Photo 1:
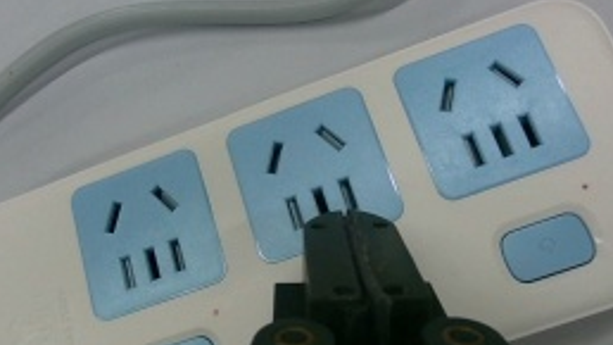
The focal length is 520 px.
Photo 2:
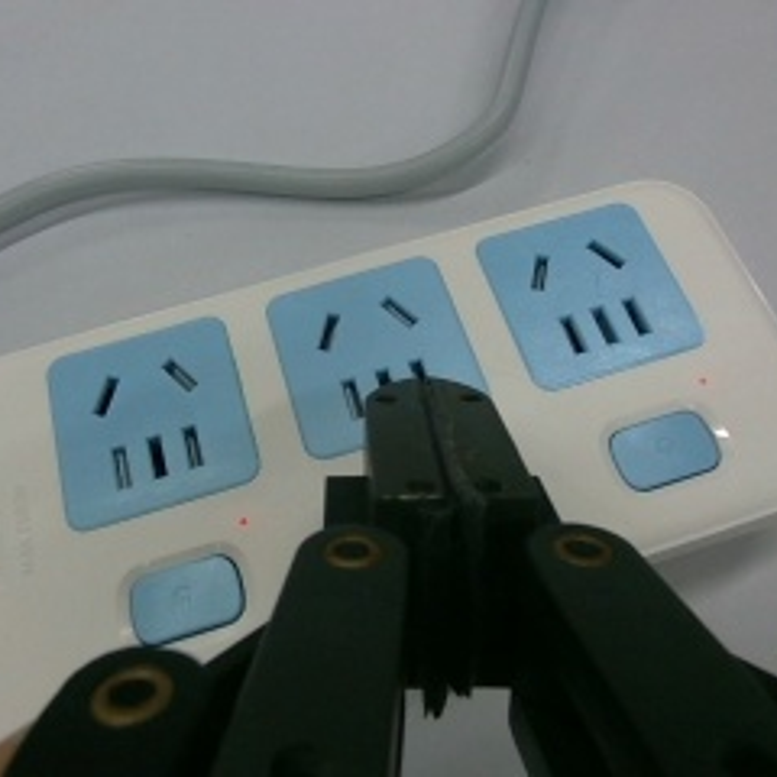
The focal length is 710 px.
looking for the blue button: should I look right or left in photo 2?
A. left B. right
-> A
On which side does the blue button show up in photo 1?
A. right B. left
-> A
